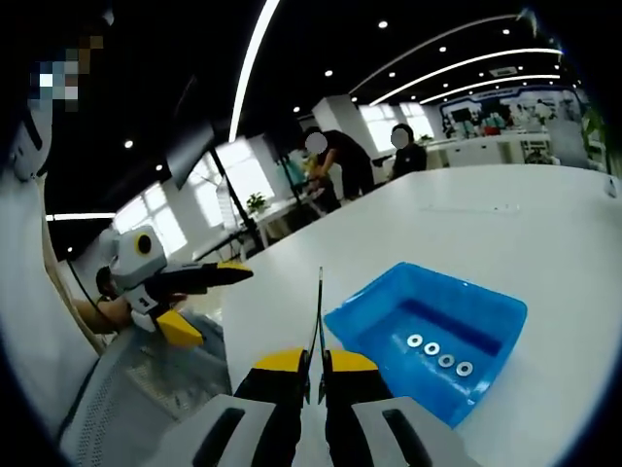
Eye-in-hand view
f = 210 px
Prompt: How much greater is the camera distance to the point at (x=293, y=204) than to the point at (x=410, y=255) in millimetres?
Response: about 1765 millimeters

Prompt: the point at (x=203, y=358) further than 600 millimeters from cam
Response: no

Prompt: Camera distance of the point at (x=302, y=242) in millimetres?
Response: about 678 millimeters

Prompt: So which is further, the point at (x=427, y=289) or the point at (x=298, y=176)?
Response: the point at (x=298, y=176)

